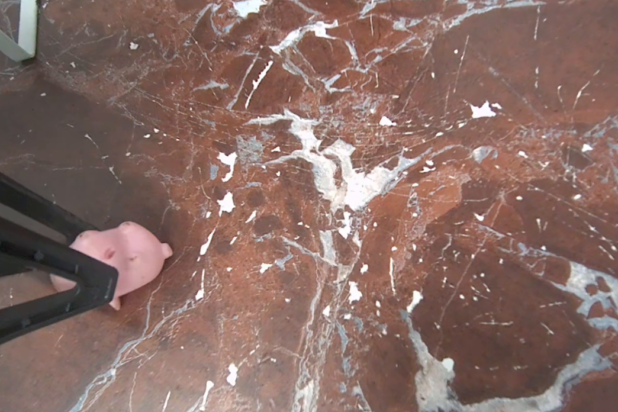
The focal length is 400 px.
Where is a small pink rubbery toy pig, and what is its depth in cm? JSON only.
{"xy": [126, 246], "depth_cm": 19.2}
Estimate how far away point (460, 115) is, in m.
0.211
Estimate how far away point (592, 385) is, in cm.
16.6
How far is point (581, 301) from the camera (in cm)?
17.6
